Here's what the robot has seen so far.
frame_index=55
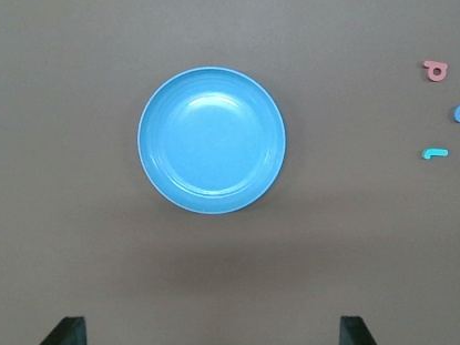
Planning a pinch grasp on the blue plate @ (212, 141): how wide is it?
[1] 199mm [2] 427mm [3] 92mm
[1]
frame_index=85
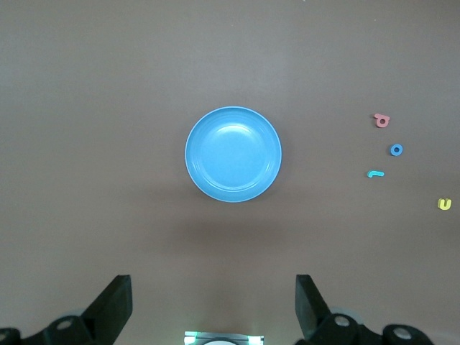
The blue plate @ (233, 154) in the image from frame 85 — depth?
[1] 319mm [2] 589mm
[2]
